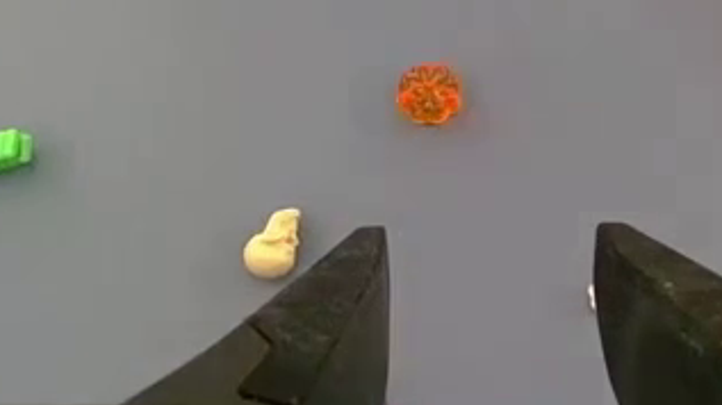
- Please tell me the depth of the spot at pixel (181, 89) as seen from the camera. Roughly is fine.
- From the lens, the spot at pixel (181, 89) is about 28 cm away.
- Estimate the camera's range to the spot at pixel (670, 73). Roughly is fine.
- The spot at pixel (670, 73) is at a depth of 26 cm.
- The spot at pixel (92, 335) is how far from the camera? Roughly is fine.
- The spot at pixel (92, 335) is at a depth of 25 cm.
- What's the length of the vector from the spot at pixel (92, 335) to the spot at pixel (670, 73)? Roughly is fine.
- The segment joining the spot at pixel (92, 335) and the spot at pixel (670, 73) has a length of 22 cm.
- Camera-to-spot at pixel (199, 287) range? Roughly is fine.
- The range from the camera to the spot at pixel (199, 287) is 25 cm.
